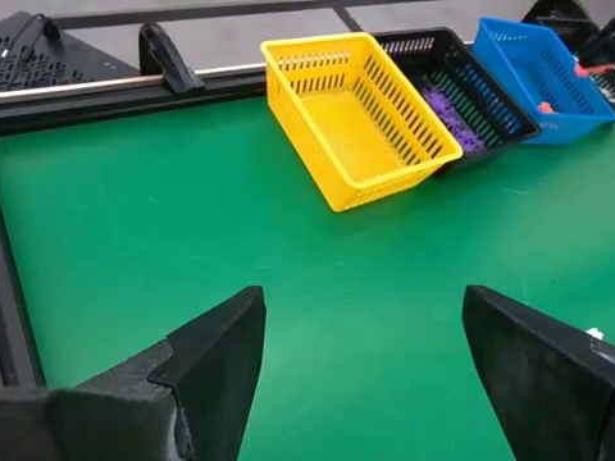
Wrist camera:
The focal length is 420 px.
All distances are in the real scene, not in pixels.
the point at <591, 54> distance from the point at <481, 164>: 5.5 inches.
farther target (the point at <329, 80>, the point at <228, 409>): The point at <329, 80>.
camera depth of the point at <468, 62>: 15.8 inches.
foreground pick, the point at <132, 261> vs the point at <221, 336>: The point at <221, 336>.
